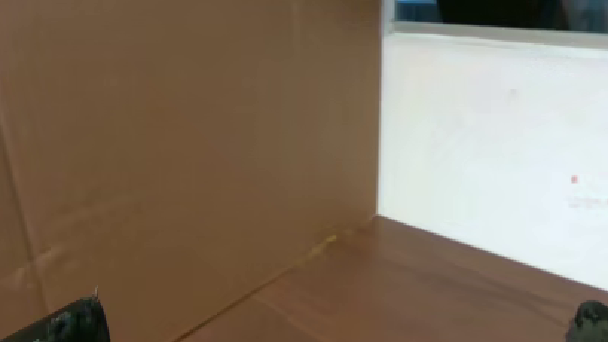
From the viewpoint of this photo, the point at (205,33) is 22.4 in away.
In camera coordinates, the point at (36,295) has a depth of 20.0 in.
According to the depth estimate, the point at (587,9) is 25.3 in from the camera.
